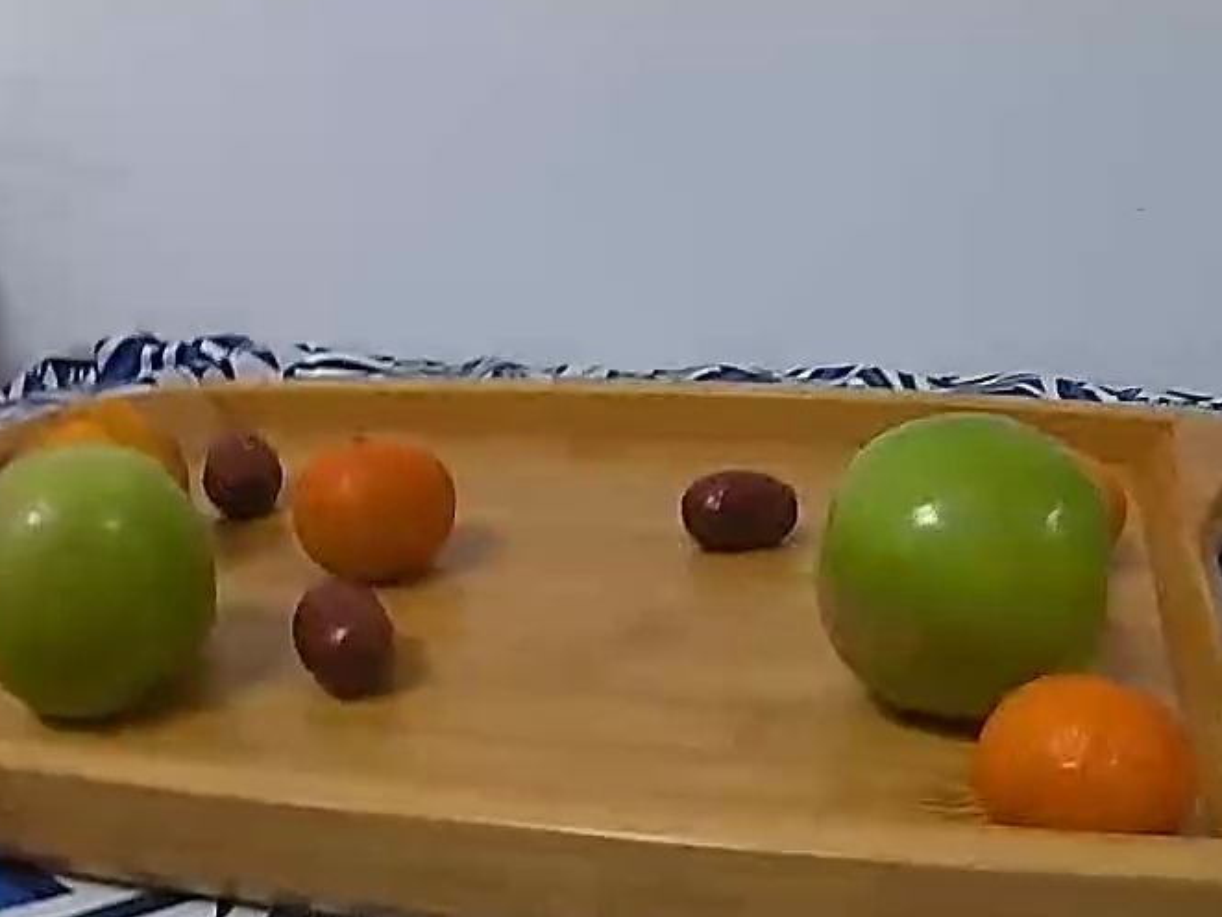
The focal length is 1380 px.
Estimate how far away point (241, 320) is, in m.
0.716
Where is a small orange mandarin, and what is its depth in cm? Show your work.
Position in the image: (1093, 755)
Endpoints: (977, 743), (1195, 762)
Size in the image = √((1195 − 977)² + (762 − 743)²) = 219 px
Actual size ≈ 3.5 cm
Distance = focal length × actual size ÷ size in the image = 1380 × 3.5 ÷ 219 = 22.1 cm
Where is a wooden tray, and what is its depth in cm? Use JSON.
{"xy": [631, 745], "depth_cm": 26.2}
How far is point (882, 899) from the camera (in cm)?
20.1
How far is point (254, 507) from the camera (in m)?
0.373
